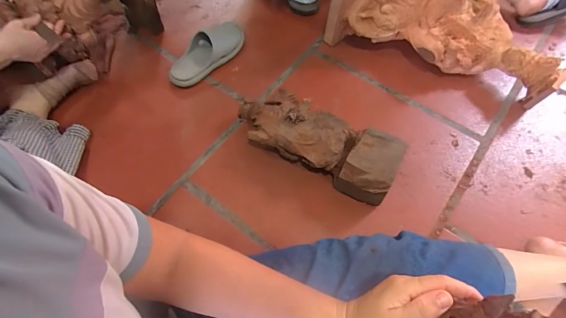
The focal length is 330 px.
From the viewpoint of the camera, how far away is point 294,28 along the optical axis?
0.955 meters

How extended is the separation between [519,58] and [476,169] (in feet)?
0.932

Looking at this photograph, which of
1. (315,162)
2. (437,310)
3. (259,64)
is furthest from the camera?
(259,64)

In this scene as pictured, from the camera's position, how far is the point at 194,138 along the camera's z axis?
0.795 meters

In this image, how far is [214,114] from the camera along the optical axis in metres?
0.821

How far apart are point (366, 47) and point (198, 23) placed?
1.627ft

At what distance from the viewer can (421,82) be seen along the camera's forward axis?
873 millimetres

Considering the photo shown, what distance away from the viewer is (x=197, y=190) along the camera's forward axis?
0.735 meters

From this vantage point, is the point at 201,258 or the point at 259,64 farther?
the point at 259,64

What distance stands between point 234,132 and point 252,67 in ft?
0.703

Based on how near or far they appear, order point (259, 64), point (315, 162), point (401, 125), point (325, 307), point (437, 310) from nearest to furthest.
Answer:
1. point (437, 310)
2. point (325, 307)
3. point (315, 162)
4. point (401, 125)
5. point (259, 64)

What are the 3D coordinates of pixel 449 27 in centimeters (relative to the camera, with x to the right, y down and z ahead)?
(42.3, -33.5, 83.1)

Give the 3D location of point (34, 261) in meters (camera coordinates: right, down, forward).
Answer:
(-0.154, 0.064, 0.203)

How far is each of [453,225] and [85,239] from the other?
0.687 meters

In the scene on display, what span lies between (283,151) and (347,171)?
14.6 cm

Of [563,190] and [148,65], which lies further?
[148,65]

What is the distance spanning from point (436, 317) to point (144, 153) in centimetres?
69.2

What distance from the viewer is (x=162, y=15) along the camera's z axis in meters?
1.004

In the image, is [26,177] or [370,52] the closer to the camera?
[26,177]

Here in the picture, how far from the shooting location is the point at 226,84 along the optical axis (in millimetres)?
888

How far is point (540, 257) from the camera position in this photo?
525 mm

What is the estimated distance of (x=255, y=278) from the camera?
1.172 feet

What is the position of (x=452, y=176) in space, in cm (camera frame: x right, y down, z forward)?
(38.6, 4.0, 74.4)
